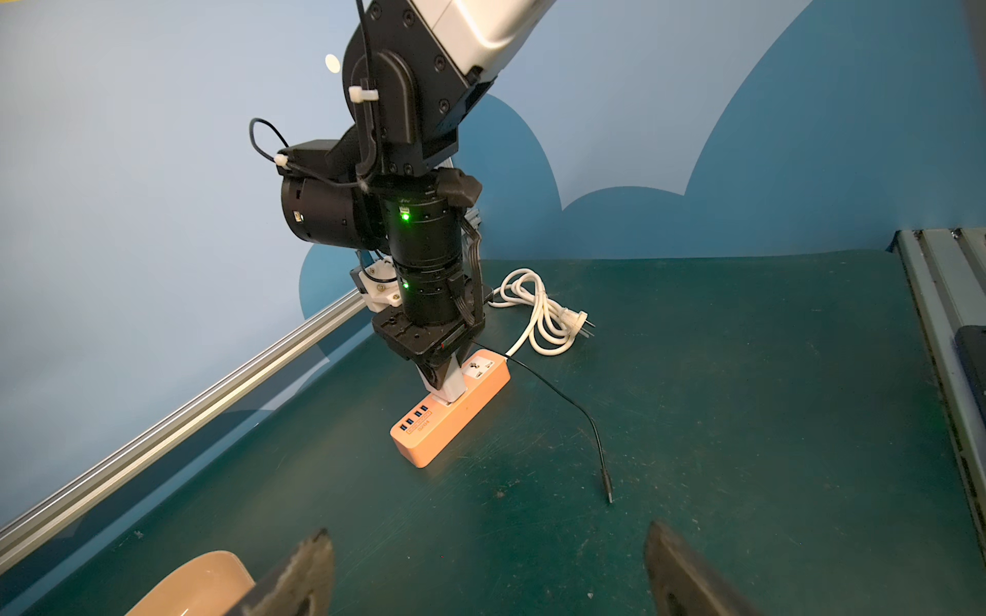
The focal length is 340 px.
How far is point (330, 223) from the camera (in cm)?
23.5
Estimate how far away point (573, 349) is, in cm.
43.4
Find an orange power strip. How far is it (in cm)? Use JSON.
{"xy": [448, 432], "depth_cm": 37.0}
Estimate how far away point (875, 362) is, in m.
0.31
